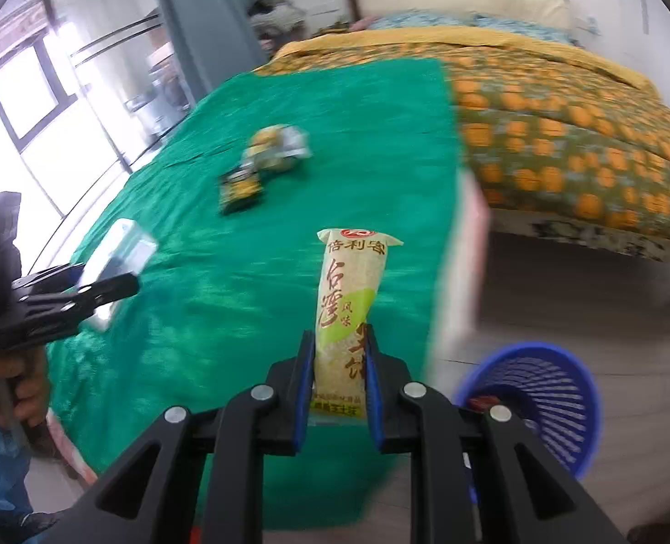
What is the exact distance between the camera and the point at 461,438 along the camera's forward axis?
6.0 centimetres

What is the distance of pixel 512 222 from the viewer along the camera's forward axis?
540 millimetres

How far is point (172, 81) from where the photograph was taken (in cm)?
178.9

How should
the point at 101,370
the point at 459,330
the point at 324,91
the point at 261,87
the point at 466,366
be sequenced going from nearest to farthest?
the point at 459,330
the point at 101,370
the point at 324,91
the point at 466,366
the point at 261,87

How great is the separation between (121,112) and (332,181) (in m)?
3.235

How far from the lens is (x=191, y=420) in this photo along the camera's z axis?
0.210ft

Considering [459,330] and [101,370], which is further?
[101,370]

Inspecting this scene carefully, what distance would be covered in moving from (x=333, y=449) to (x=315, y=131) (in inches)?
15.65

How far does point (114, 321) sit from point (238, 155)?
0.972ft

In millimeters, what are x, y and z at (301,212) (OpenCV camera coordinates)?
(-32, -58, 266)

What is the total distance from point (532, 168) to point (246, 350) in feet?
1.607

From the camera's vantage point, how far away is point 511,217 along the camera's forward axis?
0.529 metres

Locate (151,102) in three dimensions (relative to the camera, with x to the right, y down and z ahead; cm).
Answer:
(-188.1, -174.7, 204.1)

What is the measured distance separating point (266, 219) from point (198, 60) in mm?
1810

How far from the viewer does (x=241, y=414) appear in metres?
0.066

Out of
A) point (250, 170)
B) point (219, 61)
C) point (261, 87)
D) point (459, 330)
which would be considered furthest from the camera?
point (219, 61)

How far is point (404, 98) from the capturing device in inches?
16.24

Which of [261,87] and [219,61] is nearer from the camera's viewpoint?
[261,87]

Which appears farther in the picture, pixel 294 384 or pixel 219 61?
pixel 219 61

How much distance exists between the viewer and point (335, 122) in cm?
39.0

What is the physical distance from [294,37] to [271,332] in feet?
8.421

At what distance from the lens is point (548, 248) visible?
2.254 ft

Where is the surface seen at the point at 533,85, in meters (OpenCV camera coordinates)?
(0.425, -0.400, 0.388)
